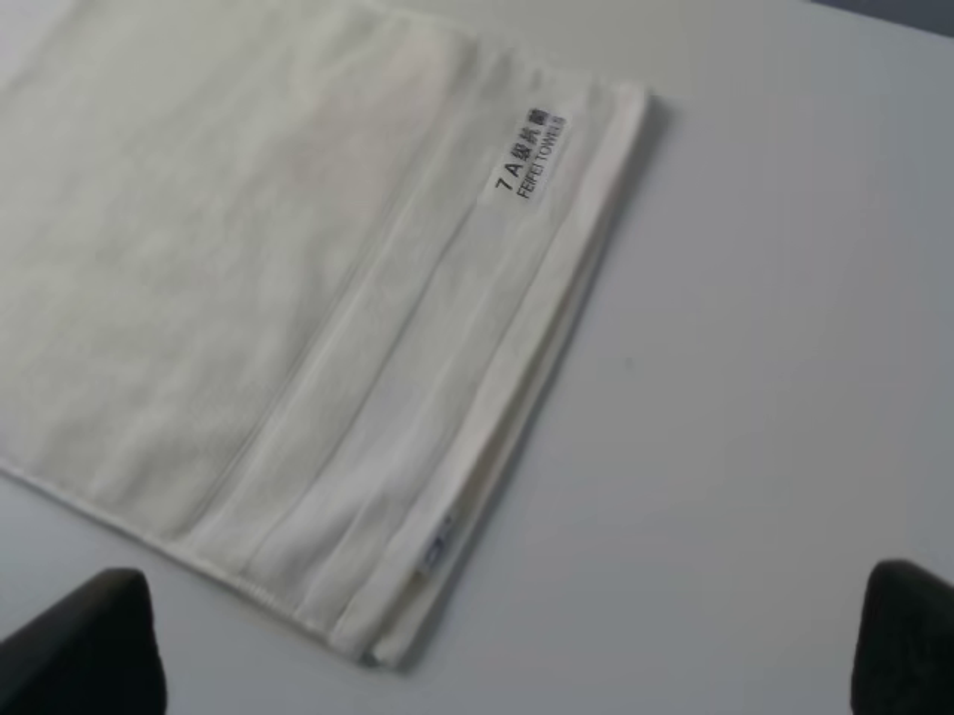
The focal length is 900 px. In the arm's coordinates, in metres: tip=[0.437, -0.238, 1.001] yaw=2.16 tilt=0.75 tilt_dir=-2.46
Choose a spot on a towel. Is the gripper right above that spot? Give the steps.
Towel: at (225, 225)
Spot straight below the gripper: (544, 665)
Error right in the picture ~ -0.163 m
Error up in the picture ~ 0.226 m
Picture right, in the arm's axes = (cos(yaw), sin(yaw)) = (cos(2.16), sin(2.16)) = (-0.556, 0.831)
Picture up, in the arm's axes = (-sin(yaw), cos(yaw)) = (-0.831, -0.556)
Move = error right * picture right + error up * picture up = -0.163 * (-0.556, 0.831) + 0.226 * (-0.831, -0.556) = (-0.097, -0.261) m
New position = tip + move = (0.437, -0.238) + (-0.097, -0.261) = (0.340, -0.499) m
Length of the move = sqrt((-0.097)**2 + (-0.261)**2) = 0.278 m
Lined up (within 0.02 m)? 0.278 >= 0.02, so no
